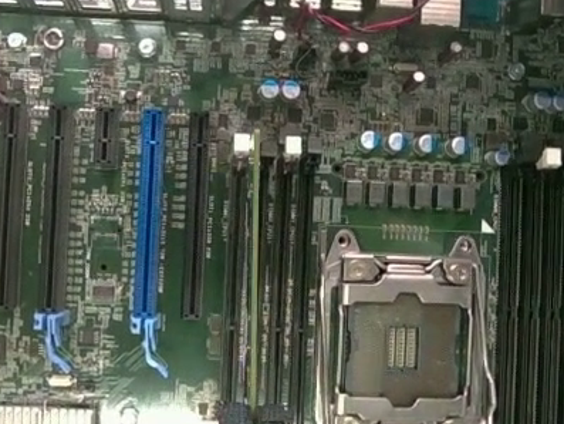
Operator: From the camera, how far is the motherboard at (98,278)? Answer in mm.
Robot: I'd say 244 millimetres.
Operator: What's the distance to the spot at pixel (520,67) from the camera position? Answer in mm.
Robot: 272 millimetres, roughly.
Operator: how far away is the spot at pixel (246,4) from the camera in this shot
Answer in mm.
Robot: Approximately 257 millimetres.
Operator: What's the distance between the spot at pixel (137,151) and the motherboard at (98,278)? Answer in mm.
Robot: That's roughly 60 millimetres.
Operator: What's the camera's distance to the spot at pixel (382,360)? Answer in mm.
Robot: The camera is 259 millimetres from the spot at pixel (382,360).
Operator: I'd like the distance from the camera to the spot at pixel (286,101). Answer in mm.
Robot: That's 254 millimetres.
